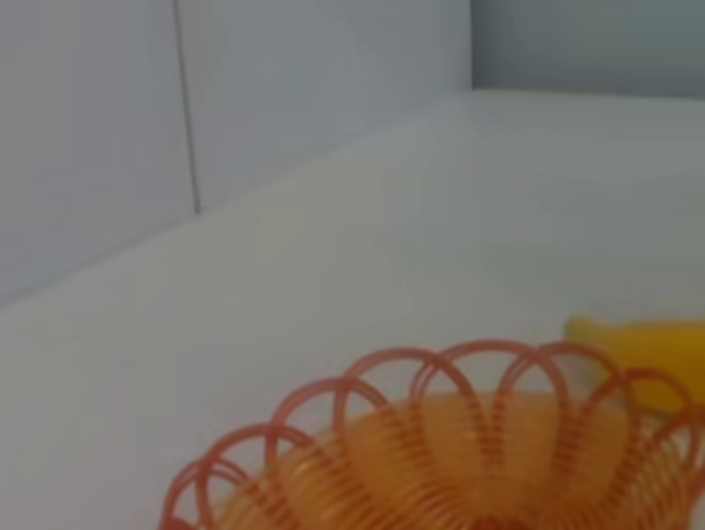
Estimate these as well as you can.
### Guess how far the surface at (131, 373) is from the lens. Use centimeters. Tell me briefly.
The camera is 52.1 cm from the surface at (131, 373).

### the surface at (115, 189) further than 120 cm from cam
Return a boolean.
False

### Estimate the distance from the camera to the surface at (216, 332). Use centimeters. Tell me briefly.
Around 55.8 cm.

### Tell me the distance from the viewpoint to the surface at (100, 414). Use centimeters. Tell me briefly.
48.5 cm.

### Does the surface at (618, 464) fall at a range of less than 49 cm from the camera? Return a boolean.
True

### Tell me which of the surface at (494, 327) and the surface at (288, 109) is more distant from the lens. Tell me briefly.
The farther one is the surface at (288, 109).

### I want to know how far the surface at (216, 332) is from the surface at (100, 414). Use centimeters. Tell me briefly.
About 8.9 cm apart.

